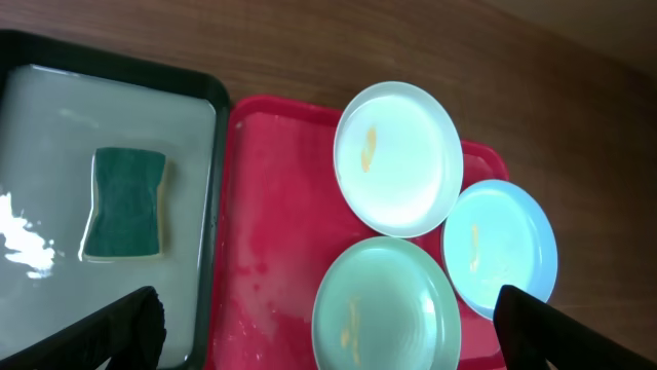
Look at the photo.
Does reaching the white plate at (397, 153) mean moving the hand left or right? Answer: Easy: right.
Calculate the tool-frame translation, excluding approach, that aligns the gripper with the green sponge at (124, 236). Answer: It's 16.4 centimetres left and 8.2 centimetres down.
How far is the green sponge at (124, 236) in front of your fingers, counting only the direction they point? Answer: Around 15.0 centimetres to go.
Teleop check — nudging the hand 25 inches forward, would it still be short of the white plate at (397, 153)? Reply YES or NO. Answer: NO
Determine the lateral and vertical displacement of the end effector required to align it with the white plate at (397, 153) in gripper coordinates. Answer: Shift 8.7 centimetres right and 7.7 centimetres down.
